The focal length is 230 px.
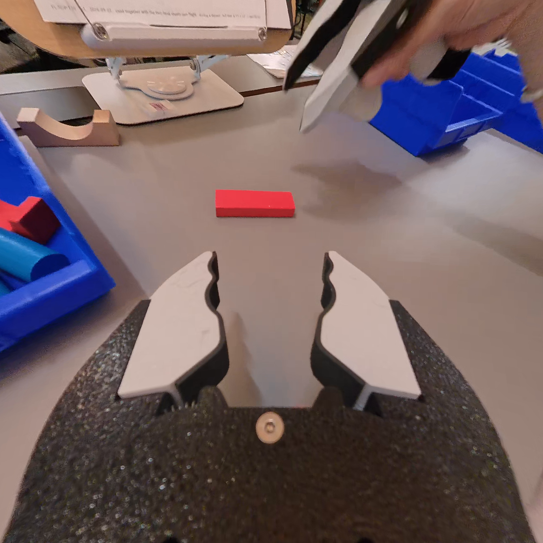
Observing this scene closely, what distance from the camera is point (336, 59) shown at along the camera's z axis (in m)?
0.17

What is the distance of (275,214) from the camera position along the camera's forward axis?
269mm

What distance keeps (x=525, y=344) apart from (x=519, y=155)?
0.46 meters

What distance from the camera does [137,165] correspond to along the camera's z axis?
0.940ft

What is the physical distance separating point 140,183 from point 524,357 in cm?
44.2

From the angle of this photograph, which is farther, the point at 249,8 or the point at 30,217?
the point at 249,8

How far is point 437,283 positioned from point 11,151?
0.51m

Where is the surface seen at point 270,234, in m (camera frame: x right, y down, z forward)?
(-0.001, -0.042, 0.258)

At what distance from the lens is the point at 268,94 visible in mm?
447

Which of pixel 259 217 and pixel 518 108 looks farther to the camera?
pixel 518 108

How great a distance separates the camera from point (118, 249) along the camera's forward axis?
0.22 meters

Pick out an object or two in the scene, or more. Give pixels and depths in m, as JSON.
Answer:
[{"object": "flat red block", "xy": [254, 203], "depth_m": 0.259}, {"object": "blue bin", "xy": [58, 293], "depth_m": 0.144}, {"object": "wooden arch block", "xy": [69, 129], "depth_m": 0.288}, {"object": "stand", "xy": [205, 99], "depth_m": 0.391}, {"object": "desk", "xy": [283, 300], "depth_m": 0.216}]

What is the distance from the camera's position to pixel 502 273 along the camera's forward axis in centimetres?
27.4

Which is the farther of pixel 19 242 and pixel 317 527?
pixel 19 242

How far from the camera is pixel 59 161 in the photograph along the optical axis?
0.27 meters

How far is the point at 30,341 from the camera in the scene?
16.8cm

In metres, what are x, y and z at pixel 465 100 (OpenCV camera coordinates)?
(0.382, -0.337, 0.450)

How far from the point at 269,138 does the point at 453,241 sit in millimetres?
301
